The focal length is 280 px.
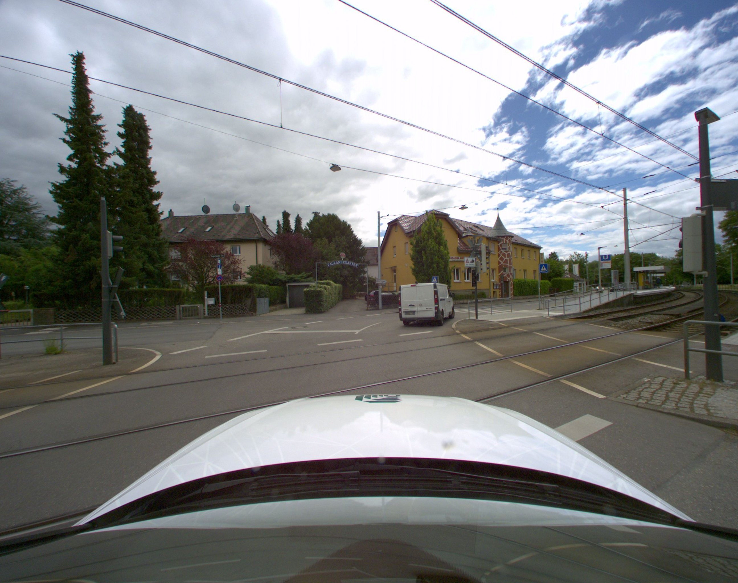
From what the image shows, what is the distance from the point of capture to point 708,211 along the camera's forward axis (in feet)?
14.0

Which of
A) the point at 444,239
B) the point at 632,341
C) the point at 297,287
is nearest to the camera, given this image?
the point at 632,341

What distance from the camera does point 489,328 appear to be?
11.0 meters

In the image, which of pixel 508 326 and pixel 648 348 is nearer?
pixel 648 348

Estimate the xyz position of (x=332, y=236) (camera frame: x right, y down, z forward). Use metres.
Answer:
(-6.10, -7.87, 40.89)

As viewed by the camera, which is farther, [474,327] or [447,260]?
[447,260]

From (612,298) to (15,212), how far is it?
60.4 meters

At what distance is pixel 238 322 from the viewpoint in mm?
17284

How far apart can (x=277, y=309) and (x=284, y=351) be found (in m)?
17.8

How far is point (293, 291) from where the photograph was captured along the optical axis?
2698 centimetres

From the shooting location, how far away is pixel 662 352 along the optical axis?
6.14 m

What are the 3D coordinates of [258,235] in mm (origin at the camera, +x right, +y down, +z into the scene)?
(-12858, -5942, 30760)

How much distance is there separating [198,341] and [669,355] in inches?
528

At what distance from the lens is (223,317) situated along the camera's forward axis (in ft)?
62.3

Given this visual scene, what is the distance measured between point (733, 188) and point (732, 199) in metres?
0.22

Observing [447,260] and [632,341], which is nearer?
[632,341]

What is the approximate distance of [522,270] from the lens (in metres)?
43.3

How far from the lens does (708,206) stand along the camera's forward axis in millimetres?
4465

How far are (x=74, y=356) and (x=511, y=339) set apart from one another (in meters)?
12.8

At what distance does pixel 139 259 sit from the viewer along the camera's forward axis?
1859cm

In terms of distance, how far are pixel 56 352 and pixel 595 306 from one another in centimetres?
2632

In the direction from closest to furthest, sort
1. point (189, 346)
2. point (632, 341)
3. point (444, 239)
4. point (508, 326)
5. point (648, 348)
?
point (648, 348)
point (632, 341)
point (189, 346)
point (508, 326)
point (444, 239)

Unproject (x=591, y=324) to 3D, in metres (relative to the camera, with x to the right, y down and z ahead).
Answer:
(8.62, 1.37, 10.95)
